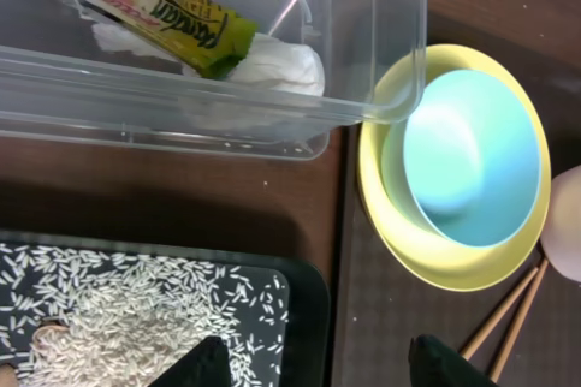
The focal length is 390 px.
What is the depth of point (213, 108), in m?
0.18
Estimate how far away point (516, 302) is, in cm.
33.6
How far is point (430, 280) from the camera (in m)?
0.28
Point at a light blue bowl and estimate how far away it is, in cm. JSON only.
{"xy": [472, 144], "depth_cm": 31.5}
